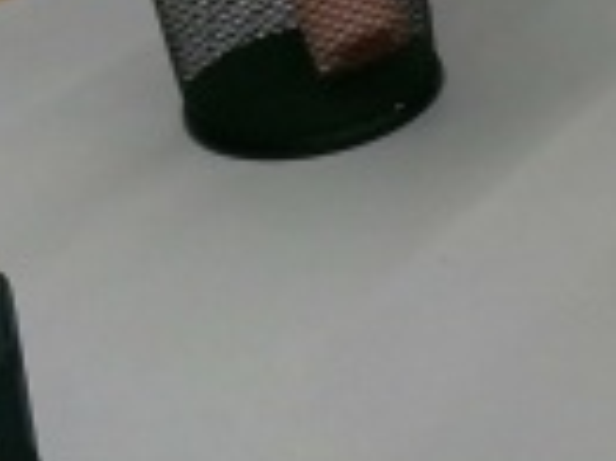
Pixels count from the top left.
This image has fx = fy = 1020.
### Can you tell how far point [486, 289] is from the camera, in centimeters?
23 centimeters

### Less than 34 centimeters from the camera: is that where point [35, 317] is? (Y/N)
Y

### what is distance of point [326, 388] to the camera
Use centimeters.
22 centimeters

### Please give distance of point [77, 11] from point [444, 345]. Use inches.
11 inches

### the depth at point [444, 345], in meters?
0.22 meters

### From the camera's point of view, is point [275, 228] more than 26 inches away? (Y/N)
N

